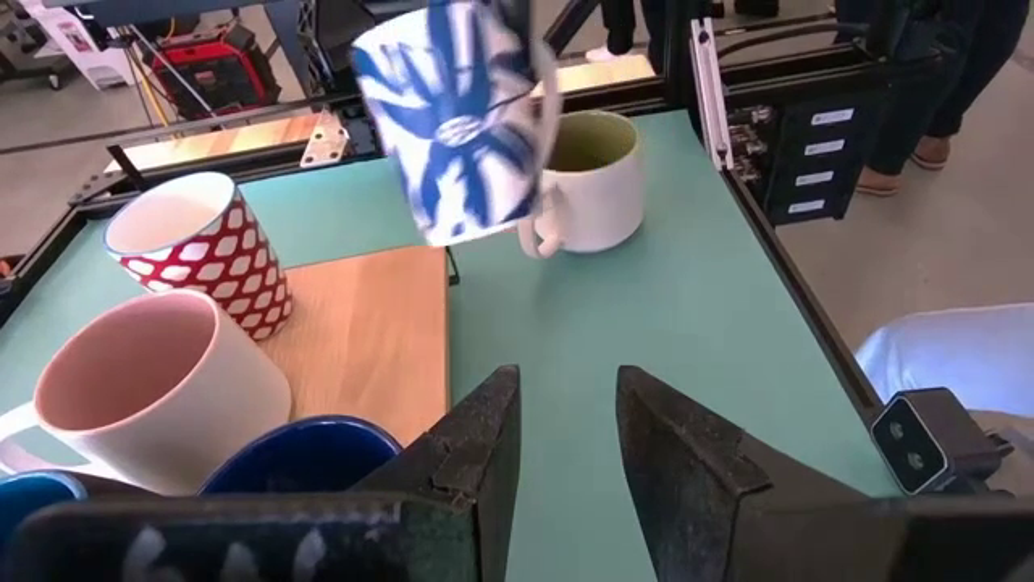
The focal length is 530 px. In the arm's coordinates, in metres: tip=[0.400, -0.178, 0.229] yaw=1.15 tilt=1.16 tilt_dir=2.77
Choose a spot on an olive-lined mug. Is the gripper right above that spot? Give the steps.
Olive-lined mug: pixel (590, 178)
Where the gripper would land: below the picture
Offset right in the picture ≈ 0.028 m
Offset up in the picture ≈ 0.284 m
Picture right, in the arm's axes = (cos(yaw), sin(yaw)) = (cos(1.15), sin(1.15)) = (0.408, 0.913)
Picture up, in the arm's axes = (-sin(yaw), cos(yaw)) = (-0.913, 0.408)
Move = offset right × picture right + offset up × picture up = 0.028 × (0.408, 0.913) + 0.284 × (-0.913, 0.408) = (-0.248, 0.141) m
New position = tip + move = (0.400, -0.178) + (-0.248, 0.141) = (0.152, -0.037) m
Length of the move = √((-0.248)² + 0.141²) = 0.285 m
Lined up (within 0.02 m)? 0.285 ≥ 0.02, so no
